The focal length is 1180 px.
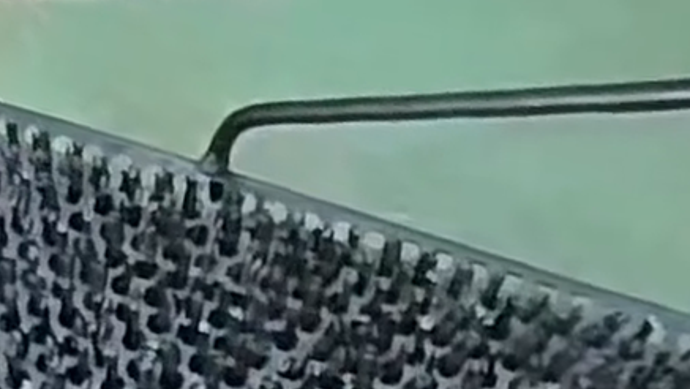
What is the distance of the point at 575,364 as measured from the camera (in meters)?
0.386

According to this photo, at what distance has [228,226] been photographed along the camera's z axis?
0.405 metres

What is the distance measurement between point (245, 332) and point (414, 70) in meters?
0.179

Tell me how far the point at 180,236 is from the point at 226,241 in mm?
16

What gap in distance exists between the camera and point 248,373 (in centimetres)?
38.2

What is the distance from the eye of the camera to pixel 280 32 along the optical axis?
0.528m

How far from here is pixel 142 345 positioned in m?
0.383

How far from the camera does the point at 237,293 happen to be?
1.297 feet

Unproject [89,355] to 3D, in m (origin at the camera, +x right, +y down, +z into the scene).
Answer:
(-0.083, 0.052, 0.379)

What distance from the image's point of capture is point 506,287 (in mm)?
397

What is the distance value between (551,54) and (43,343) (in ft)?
0.874

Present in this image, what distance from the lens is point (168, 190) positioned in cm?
40.7

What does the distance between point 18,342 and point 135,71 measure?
6.50 inches

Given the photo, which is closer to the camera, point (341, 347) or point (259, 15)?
point (341, 347)

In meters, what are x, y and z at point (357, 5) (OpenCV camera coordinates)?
(0.005, -0.085, 0.539)

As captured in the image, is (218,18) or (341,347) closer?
(341,347)

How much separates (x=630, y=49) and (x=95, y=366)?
286 mm

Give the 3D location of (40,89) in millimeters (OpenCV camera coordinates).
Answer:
(-131, -45, 498)

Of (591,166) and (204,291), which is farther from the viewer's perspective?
(591,166)

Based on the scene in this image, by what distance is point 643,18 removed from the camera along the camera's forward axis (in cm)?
54.9

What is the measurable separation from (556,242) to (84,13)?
230 mm
